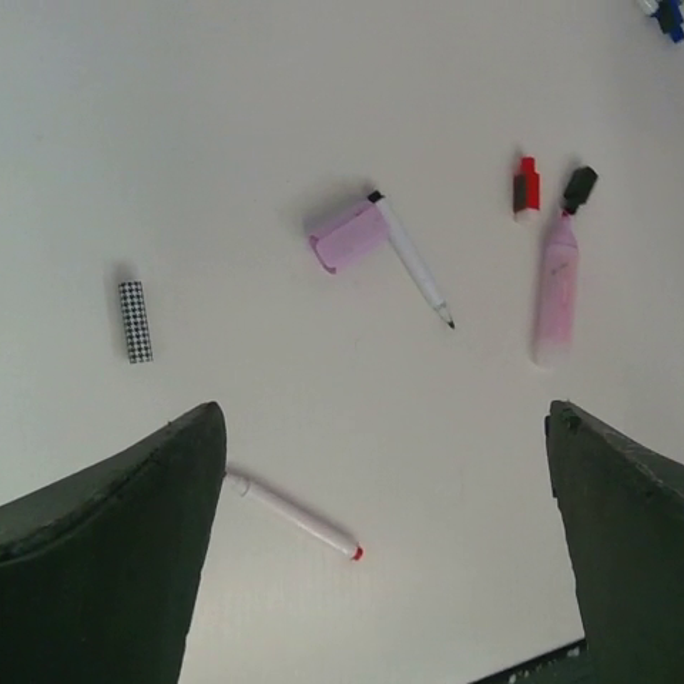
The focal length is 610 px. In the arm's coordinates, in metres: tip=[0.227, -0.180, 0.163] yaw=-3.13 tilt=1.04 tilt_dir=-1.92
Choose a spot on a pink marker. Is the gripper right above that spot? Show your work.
Pink marker: at (559, 267)
Going straight down, the gripper lands at: (215, 401)
Error right in the picture ≈ 0.209 m
Error up in the picture ≈ 0.080 m
Picture right, in the arm's axes = (cos(yaw), sin(yaw)) = (cos(-3.13), sin(-3.13)) = (-1.000, -0.012)
Picture up, in the arm's axes = (-sin(yaw), cos(yaw)) = (0.012, -1.000)
Move = error right × picture right + error up × picture up = 0.209 × (-1.000, -0.012) + 0.080 × (0.012, -1.000) = (-0.208, -0.083) m
New position = tip + move = (0.227, -0.180) + (-0.208, -0.083) = (0.019, -0.263) m
Length of the move = √((-0.208)² + (-0.083)²) = 0.224 m
Lined up (within 0.02 m)? 0.224 ≥ 0.02, so no
